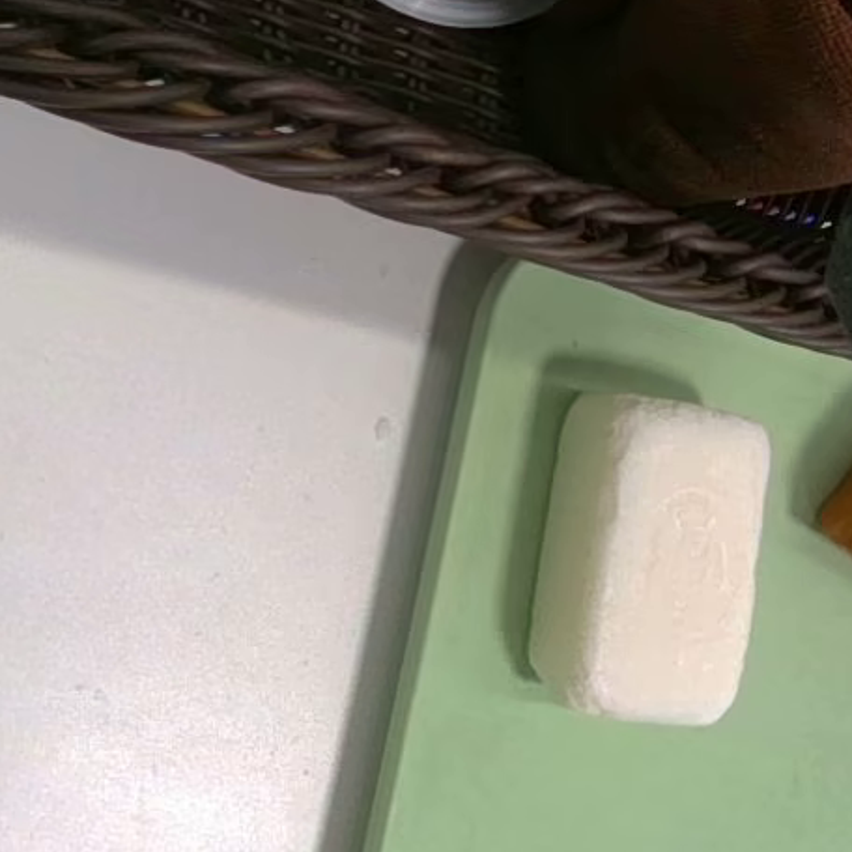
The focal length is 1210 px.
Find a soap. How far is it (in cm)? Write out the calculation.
Pixel: (649, 555)
Endpoints: (627, 722), (671, 400)
Size in the image = sqrt((671 - 627)**2 + (722 - 400)**2) = 325 px
True size ~ 8.5 cm
Depth = focal length * true size / size in the image = 1210 * 8.5 / 325 = 31.6 cm
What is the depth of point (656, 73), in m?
0.27
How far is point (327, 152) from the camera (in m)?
0.20
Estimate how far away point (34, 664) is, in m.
0.28
